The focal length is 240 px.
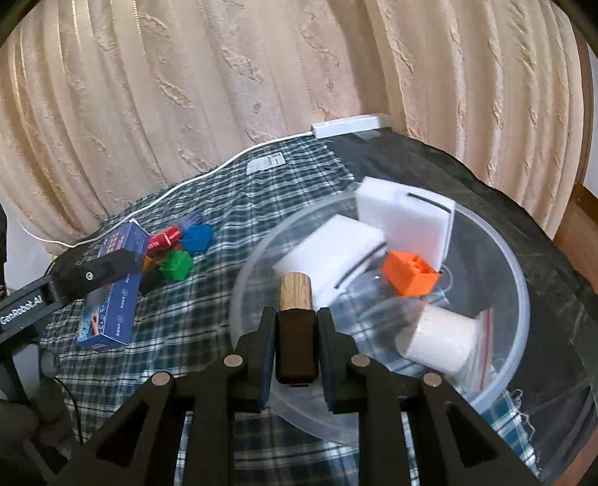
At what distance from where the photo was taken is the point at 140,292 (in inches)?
10.39

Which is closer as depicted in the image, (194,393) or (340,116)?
(194,393)

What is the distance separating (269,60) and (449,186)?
0.42 metres

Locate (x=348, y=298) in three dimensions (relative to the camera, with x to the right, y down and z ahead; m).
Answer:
(0.040, 0.045, 0.189)

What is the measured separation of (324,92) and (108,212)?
666 mm

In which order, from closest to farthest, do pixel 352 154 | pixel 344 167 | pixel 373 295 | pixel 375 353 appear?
pixel 375 353
pixel 373 295
pixel 344 167
pixel 352 154

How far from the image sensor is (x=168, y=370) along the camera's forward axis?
169 millimetres

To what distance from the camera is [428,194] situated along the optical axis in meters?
0.17

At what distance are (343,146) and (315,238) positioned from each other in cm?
30.1

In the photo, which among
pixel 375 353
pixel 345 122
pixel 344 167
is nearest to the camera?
pixel 375 353

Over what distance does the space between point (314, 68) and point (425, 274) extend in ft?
1.64

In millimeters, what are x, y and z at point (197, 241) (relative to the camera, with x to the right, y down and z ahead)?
(-127, -3, 282)

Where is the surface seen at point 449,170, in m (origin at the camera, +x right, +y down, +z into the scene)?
(0.224, -0.110, 0.295)

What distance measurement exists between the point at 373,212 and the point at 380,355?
0.12 metres

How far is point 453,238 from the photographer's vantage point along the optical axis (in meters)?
0.20

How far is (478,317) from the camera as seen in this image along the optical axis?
11.0cm

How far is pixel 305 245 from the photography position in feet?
0.68

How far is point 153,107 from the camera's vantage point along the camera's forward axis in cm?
40.8

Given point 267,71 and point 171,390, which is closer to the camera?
point 171,390

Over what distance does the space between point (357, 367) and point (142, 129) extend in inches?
23.76

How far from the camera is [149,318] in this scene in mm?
223

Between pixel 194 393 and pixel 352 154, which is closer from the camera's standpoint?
pixel 194 393

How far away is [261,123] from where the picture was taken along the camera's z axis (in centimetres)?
49.7
